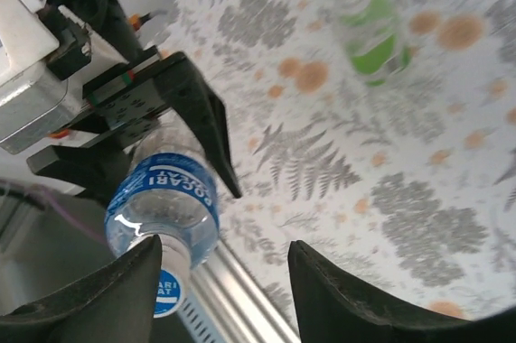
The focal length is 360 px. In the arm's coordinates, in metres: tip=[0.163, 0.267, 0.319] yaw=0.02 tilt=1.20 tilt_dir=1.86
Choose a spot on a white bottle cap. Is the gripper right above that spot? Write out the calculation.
White bottle cap: at (175, 267)
Going straight down, the gripper lands at: (382, 271)
Offset right in the picture ≈ -0.023 m
Offset up in the picture ≈ -0.009 m
Picture right, in the arm's axes = (cos(yaw), sin(yaw)) = (cos(0.02), sin(0.02)) = (1.000, 0.020)
Picture up, in the arm's axes = (-sin(yaw), cos(yaw)) = (-0.020, 1.000)
Move = offset right · picture right + offset up · picture up = -0.023 · (1.000, 0.020) + (-0.009) · (-0.020, 1.000) = (-0.023, -0.009) m
Target = tip + move = (0.163, 0.267) + (-0.023, -0.009) = (0.140, 0.258) m
Length of the move = √((-0.023)² + (-0.009)²) = 0.025 m
Lined up (within 0.02 m)? 0.025 ≥ 0.02, so no
